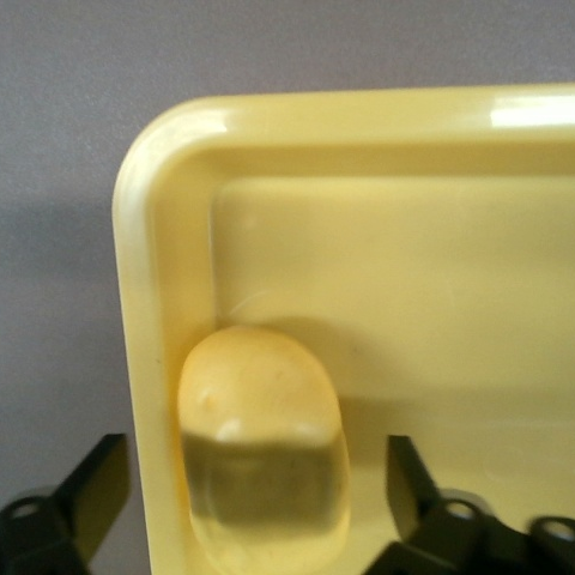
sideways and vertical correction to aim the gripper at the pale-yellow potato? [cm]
right by 0.1 / up by 0.9

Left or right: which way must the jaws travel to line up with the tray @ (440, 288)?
right

